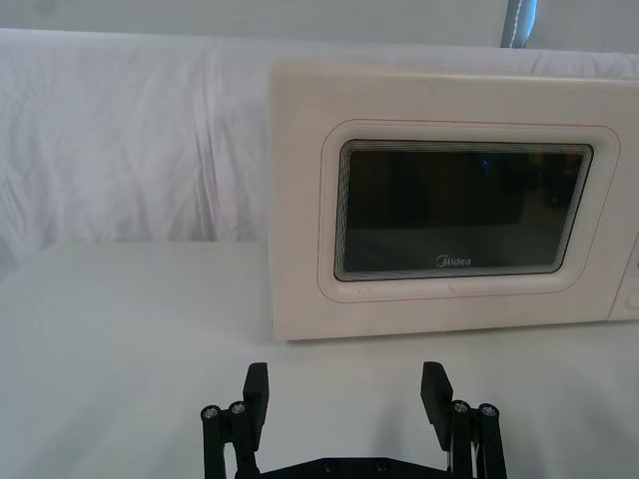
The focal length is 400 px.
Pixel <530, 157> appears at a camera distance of 34 cm.
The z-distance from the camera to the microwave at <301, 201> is 32 cm.
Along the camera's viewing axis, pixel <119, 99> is 61 cm out.
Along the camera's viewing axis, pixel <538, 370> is 36 cm out.
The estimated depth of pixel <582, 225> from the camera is 37 cm.
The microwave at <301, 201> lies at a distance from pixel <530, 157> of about 20 cm.
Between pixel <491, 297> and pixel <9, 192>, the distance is 74 cm.
